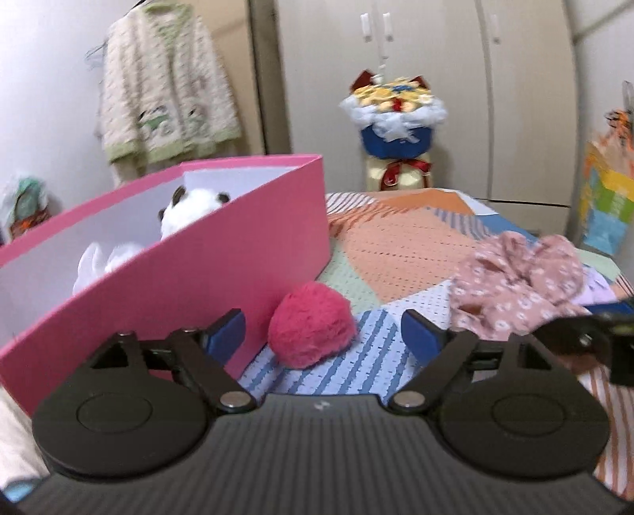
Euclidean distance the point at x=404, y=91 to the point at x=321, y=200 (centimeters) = 54.7
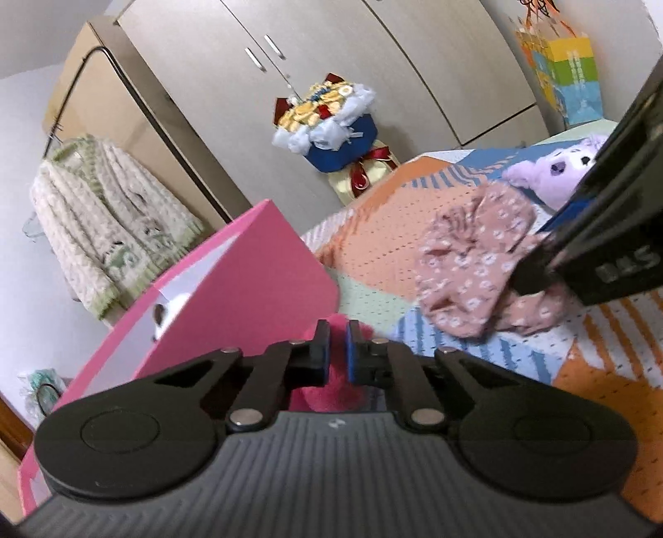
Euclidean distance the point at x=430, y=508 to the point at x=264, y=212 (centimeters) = 22.7
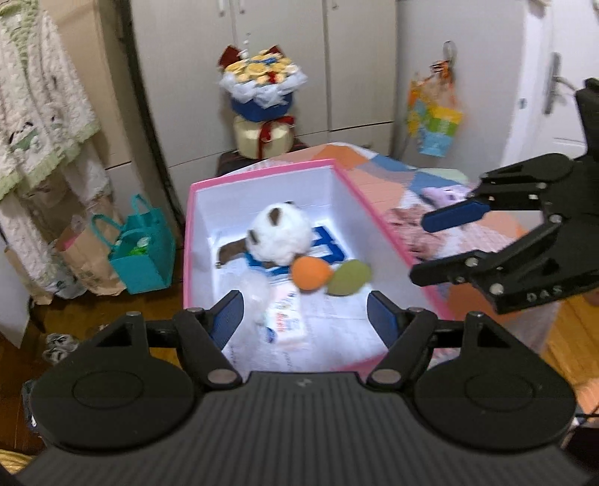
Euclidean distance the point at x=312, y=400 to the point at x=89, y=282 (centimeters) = 119.1
